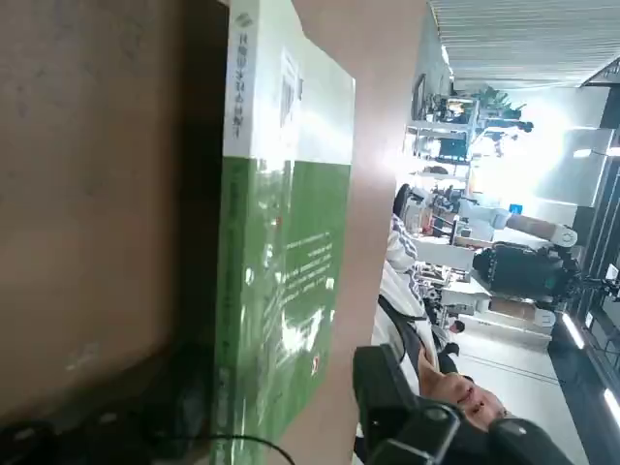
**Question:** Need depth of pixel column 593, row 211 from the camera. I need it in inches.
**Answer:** About 232.8 inches

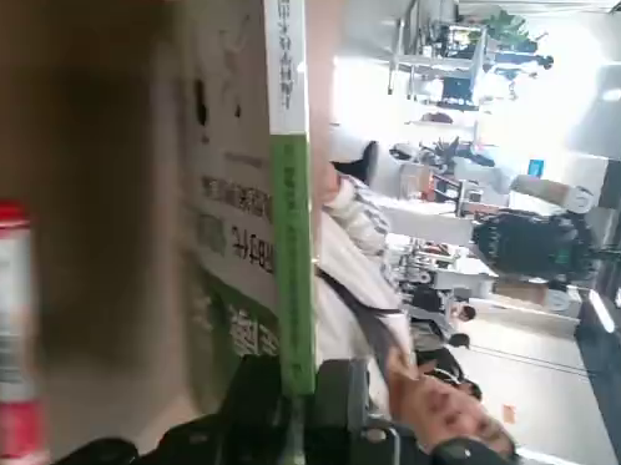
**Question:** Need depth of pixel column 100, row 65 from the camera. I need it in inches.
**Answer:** About 8.6 inches

